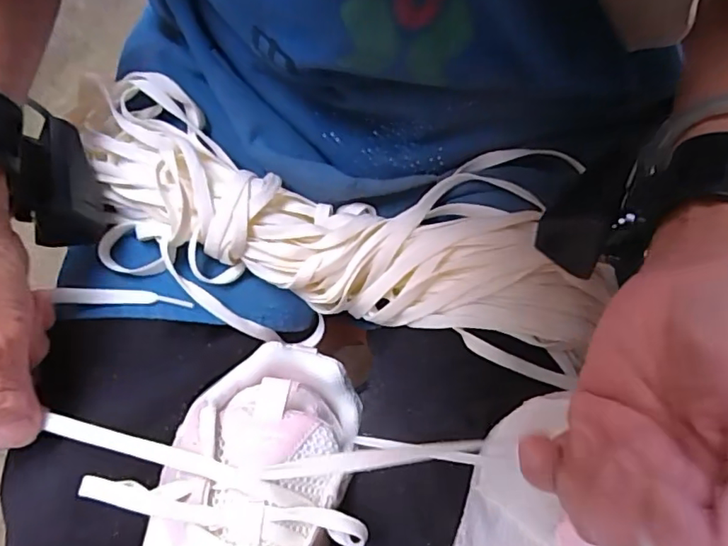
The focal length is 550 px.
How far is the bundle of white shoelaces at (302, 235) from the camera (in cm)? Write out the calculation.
Endpoints: (102, 182), (601, 283)
Actual span ≈ 30.7 cm
Span in the image = √((601 − 102)² + (283 − 182)²) = 509 px
Distance from the camera = focal length × actual span ÷ span in the image = 550 × 30.7 ÷ 509 = 33.2 cm
